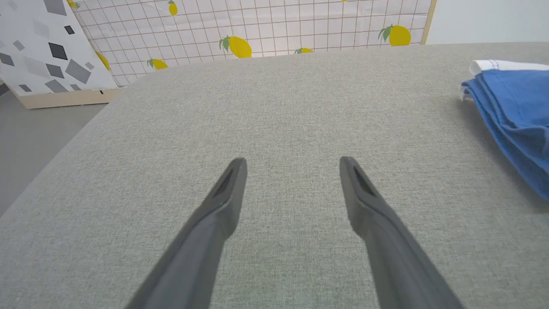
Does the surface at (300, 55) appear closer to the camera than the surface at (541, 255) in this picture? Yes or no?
no
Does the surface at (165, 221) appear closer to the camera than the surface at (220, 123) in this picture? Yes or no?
yes
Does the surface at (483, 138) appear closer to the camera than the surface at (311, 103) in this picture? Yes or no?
yes
